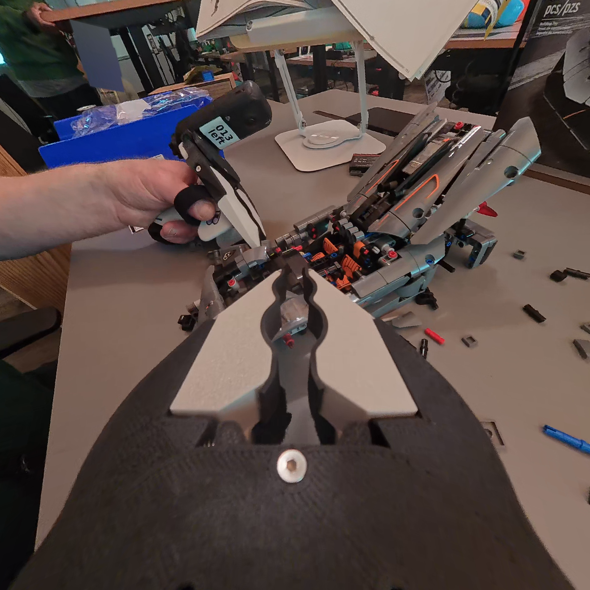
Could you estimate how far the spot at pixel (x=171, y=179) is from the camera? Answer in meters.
about 0.261 meters
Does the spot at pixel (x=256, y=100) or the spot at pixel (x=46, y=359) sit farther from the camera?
the spot at pixel (x=46, y=359)
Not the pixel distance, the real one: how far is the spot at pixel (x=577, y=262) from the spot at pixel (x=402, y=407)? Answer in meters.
about 0.290 meters
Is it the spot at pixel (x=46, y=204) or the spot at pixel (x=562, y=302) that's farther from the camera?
the spot at pixel (x=46, y=204)
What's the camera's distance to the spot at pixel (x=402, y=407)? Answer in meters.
about 0.065 meters
